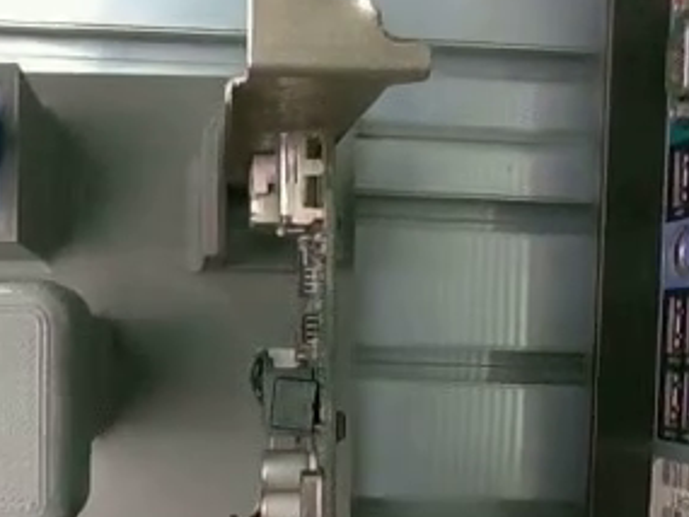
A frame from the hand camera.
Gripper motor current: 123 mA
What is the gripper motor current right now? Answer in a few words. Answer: 123 mA
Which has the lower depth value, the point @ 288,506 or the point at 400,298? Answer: The point @ 288,506, by the look of it.
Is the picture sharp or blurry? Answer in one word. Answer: Blurry
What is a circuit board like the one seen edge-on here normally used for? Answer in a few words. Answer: Holding and connecting electronic components
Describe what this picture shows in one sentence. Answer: A circuit board with a metal bracket is seen edge-on above a grey surface, with ridged metal panels to its right and a rounded grey object at the lower left.
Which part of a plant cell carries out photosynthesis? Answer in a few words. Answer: The chloroplast
